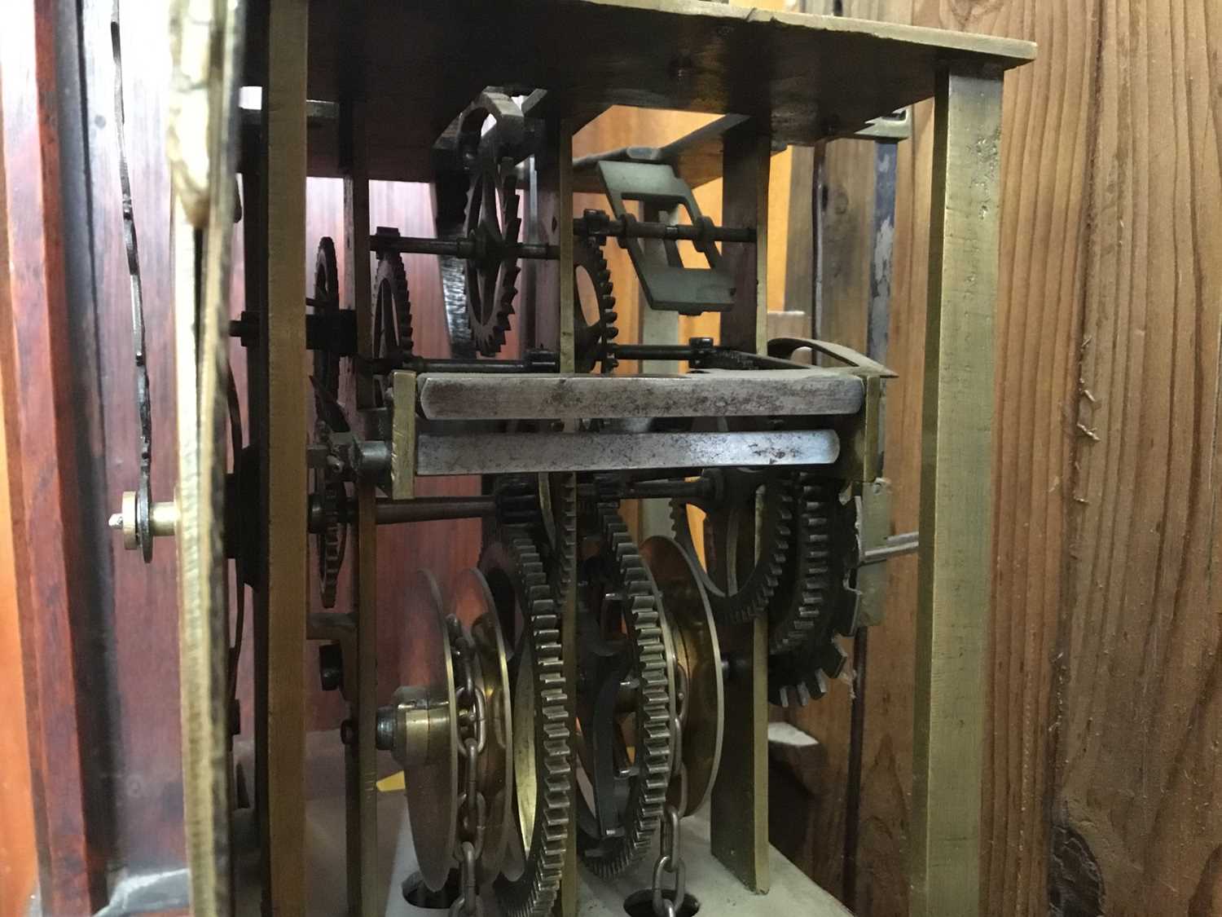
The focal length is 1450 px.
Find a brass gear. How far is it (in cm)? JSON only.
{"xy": [599, 704], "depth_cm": 27.3}
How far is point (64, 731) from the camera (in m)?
0.290
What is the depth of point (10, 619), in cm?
29.4
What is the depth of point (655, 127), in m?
0.364
